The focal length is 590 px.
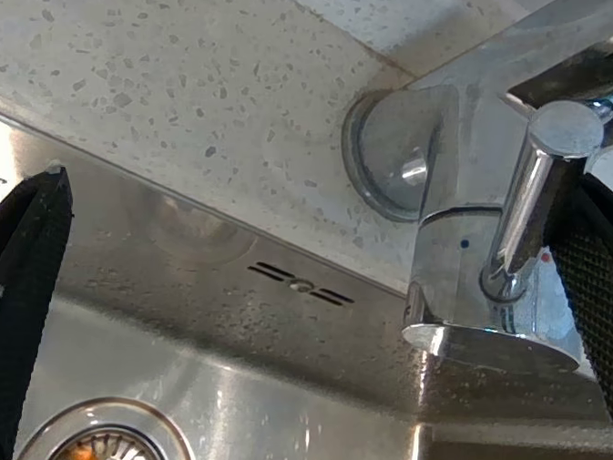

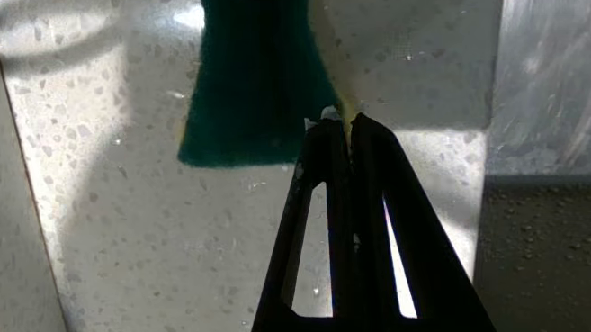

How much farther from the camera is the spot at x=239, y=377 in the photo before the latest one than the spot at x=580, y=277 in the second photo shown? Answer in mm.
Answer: 97 millimetres
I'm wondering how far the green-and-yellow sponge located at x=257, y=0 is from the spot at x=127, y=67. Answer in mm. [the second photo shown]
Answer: 62 millimetres
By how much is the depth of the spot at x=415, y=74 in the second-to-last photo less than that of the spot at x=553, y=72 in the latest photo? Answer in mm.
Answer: 151 millimetres
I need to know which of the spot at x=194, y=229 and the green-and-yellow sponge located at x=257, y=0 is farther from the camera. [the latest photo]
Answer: The spot at x=194, y=229
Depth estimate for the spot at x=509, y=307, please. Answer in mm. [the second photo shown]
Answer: 313 millimetres
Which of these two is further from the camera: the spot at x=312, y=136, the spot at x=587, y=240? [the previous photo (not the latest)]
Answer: The spot at x=312, y=136
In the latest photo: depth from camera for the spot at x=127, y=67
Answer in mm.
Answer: 195 millimetres
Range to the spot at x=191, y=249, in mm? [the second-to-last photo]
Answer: 241 millimetres
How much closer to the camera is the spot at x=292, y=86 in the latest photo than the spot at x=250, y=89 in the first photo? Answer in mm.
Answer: 48 millimetres
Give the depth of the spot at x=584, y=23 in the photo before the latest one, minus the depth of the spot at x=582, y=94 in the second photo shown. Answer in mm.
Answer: -255 millimetres
